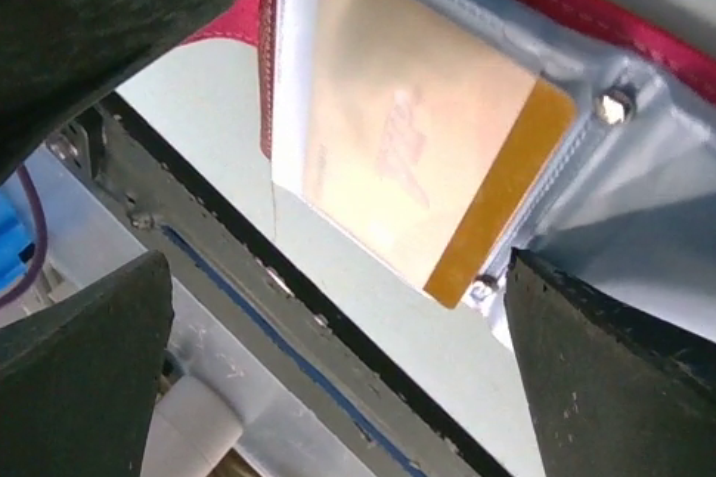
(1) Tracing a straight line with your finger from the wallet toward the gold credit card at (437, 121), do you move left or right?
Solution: left
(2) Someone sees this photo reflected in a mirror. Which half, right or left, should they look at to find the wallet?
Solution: left
